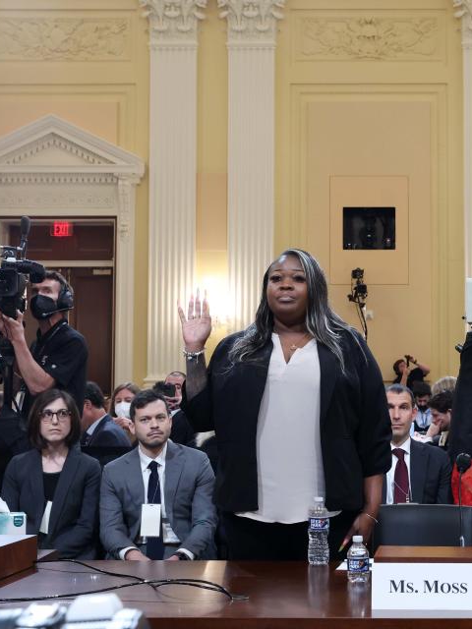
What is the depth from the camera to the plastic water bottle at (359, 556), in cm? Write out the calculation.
Edge pixels: (358, 535), (358, 583)
True span across the line of sight: about 14.1 cm
Span in pixels = 583 - 535 = 48 px
Focal length: about 1000 px
Distance = focal length * true span / span in pixels = 1000 * 14.1 / 48 = 293.8 cm
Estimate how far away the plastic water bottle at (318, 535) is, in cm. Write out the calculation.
Edge pixels: (318, 496), (318, 566)
True span across the line of sight: about 21.9 cm
Span in pixels = 566 - 496 = 70 px
Distance = focal length * true span / span in pixels = 1000 * 21.9 / 70 = 312.9 cm
